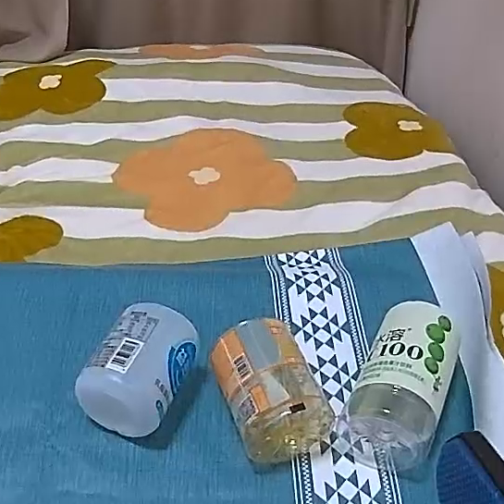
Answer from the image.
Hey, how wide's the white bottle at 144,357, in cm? 5.7
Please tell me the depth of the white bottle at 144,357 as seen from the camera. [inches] 13.9
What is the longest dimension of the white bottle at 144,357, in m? 0.091
